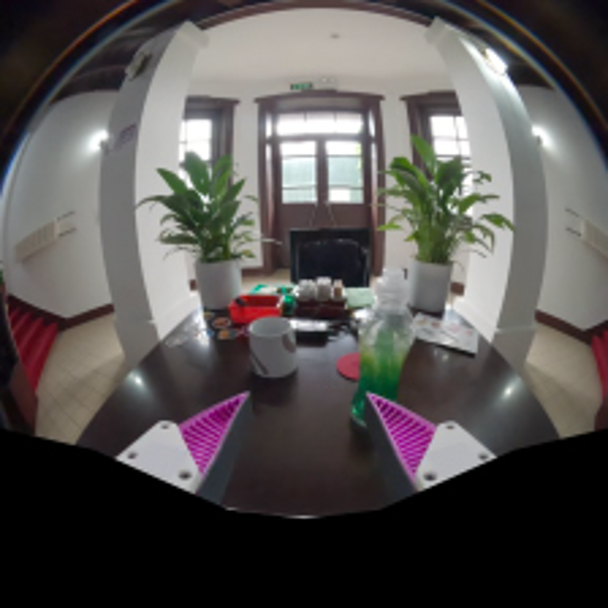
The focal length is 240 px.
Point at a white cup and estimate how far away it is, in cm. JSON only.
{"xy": [270, 337], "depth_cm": 40.7}
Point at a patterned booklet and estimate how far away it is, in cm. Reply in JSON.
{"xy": [427, 327], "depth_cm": 59.2}
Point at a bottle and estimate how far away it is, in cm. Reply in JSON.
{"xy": [386, 335], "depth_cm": 25.2}
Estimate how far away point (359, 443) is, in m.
0.288
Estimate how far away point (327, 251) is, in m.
1.139
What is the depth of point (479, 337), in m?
0.511
